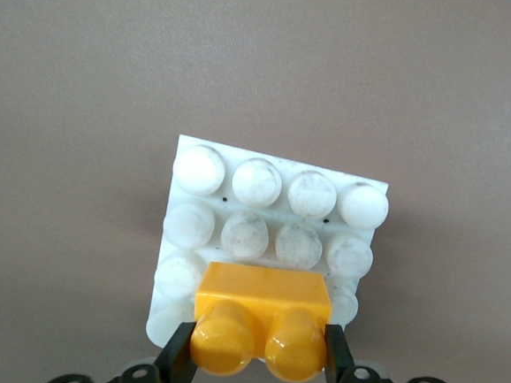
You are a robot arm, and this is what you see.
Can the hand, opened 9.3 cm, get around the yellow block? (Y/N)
Y.
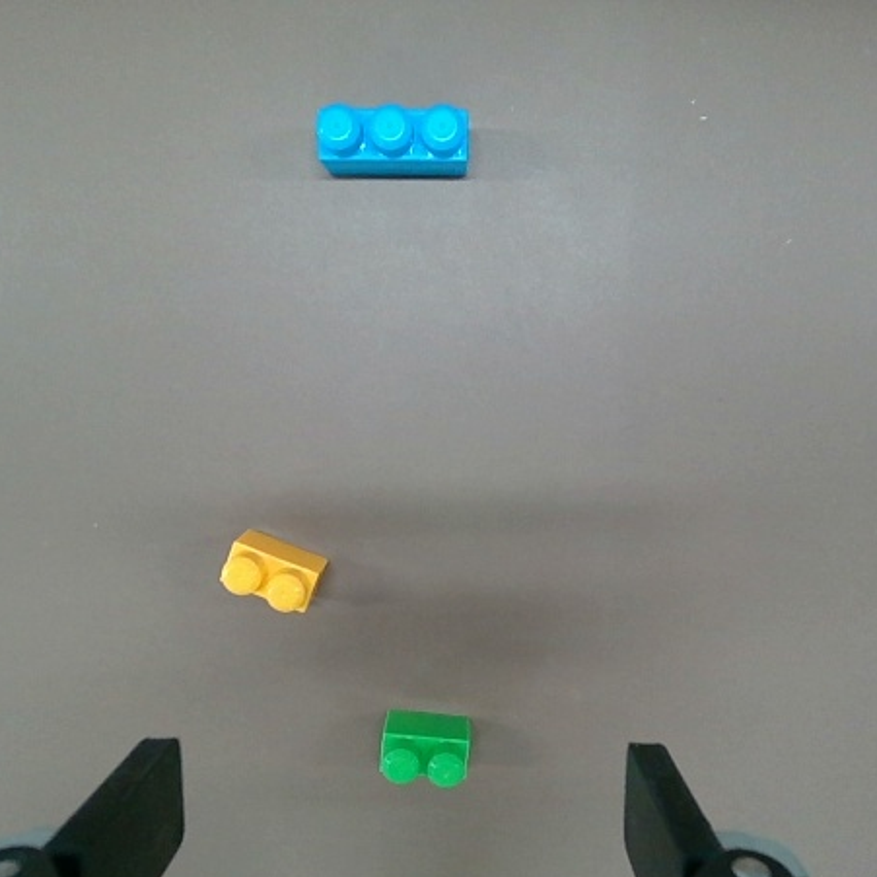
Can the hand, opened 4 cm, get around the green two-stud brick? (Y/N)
N.
